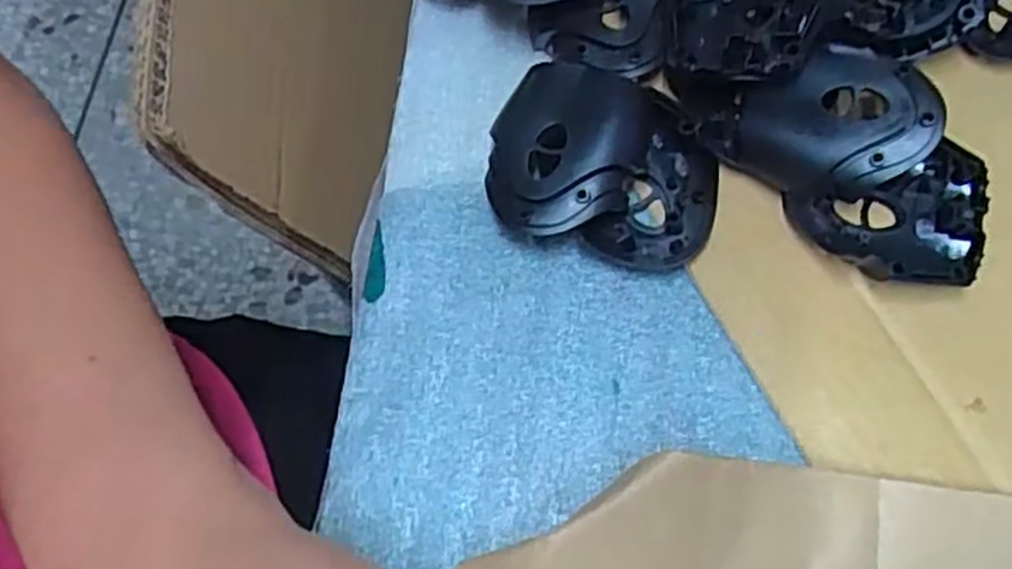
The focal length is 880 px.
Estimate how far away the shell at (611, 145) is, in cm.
28.4
